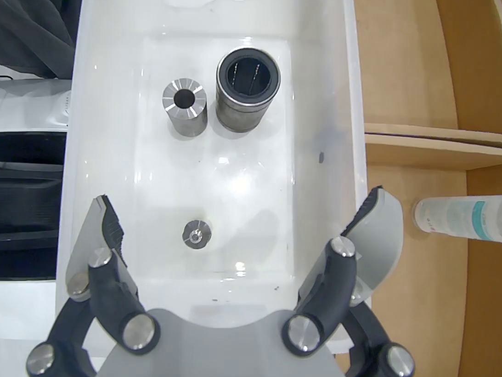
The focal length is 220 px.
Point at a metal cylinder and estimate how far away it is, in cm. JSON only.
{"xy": [248, 74], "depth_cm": 19.5}
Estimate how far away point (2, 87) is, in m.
0.464
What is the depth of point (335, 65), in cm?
16.9
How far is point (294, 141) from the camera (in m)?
0.245
